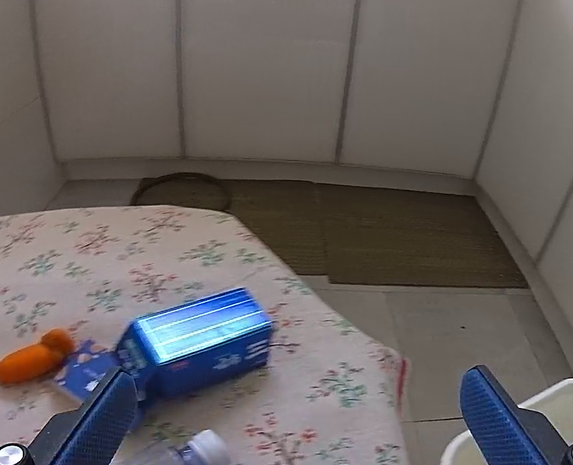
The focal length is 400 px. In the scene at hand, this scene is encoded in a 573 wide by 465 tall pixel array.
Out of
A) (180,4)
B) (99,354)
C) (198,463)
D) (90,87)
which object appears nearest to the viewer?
(198,463)

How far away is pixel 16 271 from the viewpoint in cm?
38.9

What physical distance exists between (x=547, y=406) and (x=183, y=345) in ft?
1.140

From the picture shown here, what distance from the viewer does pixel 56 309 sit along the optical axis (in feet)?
1.162

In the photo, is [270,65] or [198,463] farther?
[270,65]

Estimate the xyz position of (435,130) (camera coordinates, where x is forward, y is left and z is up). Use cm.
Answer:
(95.7, -37.7, 26.7)

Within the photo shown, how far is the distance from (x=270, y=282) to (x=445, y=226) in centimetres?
70.5

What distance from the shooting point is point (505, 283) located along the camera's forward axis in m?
0.811

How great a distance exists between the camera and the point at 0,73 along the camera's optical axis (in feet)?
2.252

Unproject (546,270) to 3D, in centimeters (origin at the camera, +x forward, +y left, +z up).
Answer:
(69.3, -52.9, -6.9)

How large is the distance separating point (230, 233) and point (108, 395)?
1.291 feet

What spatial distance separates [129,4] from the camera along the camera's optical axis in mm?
763

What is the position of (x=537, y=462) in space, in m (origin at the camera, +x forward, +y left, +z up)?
(0.058, -0.049, -0.044)

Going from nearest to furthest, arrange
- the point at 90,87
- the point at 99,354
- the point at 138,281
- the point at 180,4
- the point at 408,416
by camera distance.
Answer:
the point at 99,354
the point at 138,281
the point at 408,416
the point at 180,4
the point at 90,87

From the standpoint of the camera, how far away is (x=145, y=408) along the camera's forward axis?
0.276 metres

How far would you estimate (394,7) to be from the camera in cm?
77.6

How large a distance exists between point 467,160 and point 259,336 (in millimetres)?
902

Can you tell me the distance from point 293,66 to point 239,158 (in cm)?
28.1

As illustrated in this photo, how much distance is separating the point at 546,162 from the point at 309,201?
22.89 inches

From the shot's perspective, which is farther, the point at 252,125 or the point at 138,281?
the point at 252,125

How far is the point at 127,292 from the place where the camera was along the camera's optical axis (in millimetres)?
382

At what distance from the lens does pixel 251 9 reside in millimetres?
788

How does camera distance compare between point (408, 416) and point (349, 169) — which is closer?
point (408, 416)
